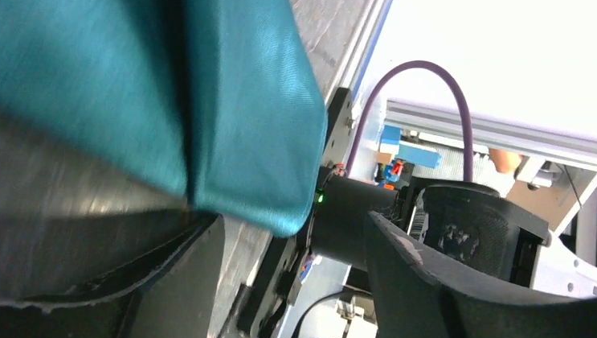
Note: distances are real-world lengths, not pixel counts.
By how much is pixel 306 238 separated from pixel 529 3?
368 millimetres

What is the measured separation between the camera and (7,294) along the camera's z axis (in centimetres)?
7.2

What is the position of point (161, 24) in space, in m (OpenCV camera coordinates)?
(-0.034, -0.035, 0.085)

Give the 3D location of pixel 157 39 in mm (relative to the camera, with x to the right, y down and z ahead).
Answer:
(-34, -31, 84)

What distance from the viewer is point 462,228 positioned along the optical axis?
0.20 metres

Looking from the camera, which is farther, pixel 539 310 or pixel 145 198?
pixel 145 198

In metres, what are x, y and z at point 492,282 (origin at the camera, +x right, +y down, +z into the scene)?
(0.042, 0.025, 0.076)

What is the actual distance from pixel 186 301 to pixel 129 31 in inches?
2.83

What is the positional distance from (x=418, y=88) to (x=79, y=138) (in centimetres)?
60.2

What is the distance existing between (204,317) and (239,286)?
79 millimetres

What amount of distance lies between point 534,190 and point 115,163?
90.9cm

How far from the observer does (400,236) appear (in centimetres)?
11.2

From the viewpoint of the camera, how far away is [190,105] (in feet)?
0.32

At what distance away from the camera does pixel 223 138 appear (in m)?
0.11

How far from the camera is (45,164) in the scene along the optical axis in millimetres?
73

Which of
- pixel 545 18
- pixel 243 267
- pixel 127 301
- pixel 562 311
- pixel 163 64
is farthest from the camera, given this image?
pixel 545 18

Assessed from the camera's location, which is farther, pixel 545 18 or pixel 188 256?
pixel 545 18

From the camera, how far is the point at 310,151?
167 mm

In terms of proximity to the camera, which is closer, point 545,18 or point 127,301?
point 127,301

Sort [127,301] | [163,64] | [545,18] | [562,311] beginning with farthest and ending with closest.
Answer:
[545,18] > [163,64] > [127,301] > [562,311]

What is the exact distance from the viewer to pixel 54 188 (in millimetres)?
76

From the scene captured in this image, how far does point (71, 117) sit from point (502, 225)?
0.21m

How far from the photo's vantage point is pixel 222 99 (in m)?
0.10
